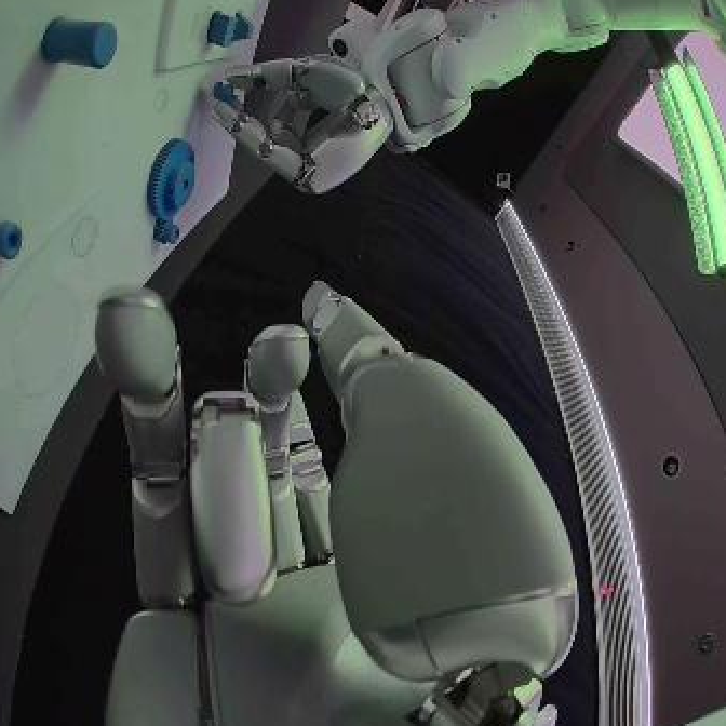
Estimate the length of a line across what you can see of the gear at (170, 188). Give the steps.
Real size ≈ 7.8 cm
Edge pixels: (170, 139), (170, 243)
Size in the image = 243 − 139 = 104 px
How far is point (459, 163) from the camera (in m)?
2.518
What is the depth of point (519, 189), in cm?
254.7
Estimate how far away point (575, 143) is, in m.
1.813
